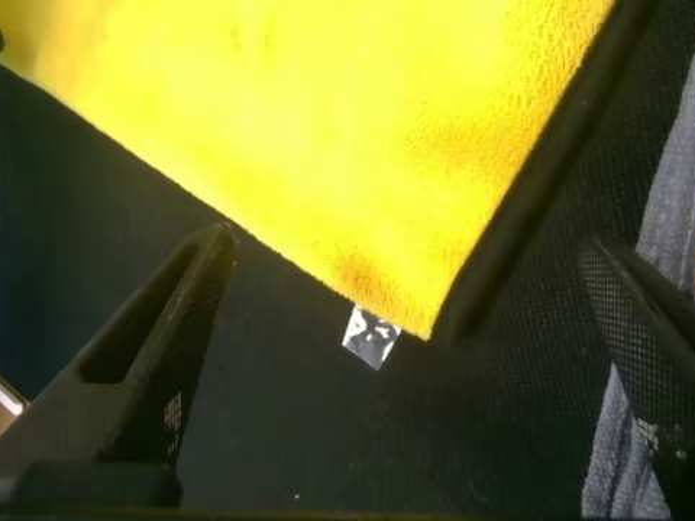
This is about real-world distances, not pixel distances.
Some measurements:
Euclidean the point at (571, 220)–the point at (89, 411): 13 centimetres
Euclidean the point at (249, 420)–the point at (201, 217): 10 centimetres
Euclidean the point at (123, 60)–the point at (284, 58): 8 centimetres
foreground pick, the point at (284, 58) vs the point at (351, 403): the point at (284, 58)
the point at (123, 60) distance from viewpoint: 20 centimetres
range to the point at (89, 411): 7 centimetres
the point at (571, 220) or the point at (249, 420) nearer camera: the point at (571, 220)
